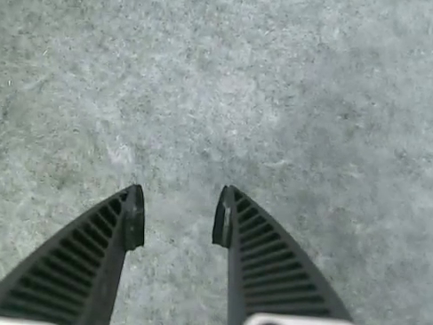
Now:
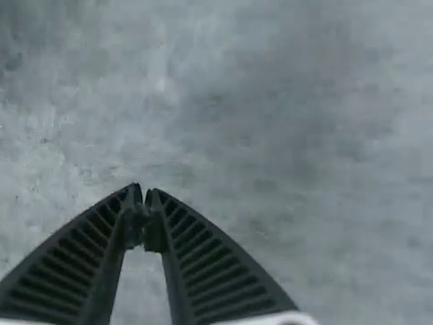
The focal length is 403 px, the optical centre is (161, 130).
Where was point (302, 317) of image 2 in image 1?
on the gripper
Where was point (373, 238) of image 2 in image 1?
out of view
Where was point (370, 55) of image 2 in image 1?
out of view
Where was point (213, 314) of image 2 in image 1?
on the gripper
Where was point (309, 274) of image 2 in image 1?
out of view
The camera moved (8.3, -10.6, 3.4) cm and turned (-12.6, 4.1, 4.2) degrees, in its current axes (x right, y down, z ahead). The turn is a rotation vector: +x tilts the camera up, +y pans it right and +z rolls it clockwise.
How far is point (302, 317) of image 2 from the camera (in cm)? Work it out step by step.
Same point in image 1: it moves with the camera, so can't triangulate
Depth: about 7.7 cm
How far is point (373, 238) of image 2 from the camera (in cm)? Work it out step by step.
Same point in image 1: out of view, so can't triangulate
Depth: about 23.4 cm
